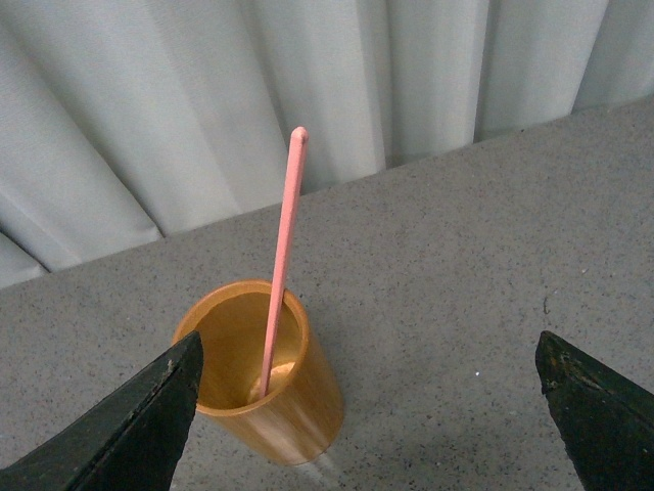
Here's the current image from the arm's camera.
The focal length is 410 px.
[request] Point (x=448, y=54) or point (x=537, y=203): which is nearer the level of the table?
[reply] point (x=537, y=203)
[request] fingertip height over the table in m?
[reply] 0.231 m
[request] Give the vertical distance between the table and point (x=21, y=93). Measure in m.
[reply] 0.193 m
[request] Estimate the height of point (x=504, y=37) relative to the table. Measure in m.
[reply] 0.089 m
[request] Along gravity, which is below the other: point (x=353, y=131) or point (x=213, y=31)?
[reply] point (x=353, y=131)
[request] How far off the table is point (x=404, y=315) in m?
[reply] 0.000 m
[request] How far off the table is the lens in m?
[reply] 0.323 m
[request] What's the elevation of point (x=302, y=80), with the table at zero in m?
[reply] 0.117 m
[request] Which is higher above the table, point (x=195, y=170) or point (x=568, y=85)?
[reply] point (x=195, y=170)
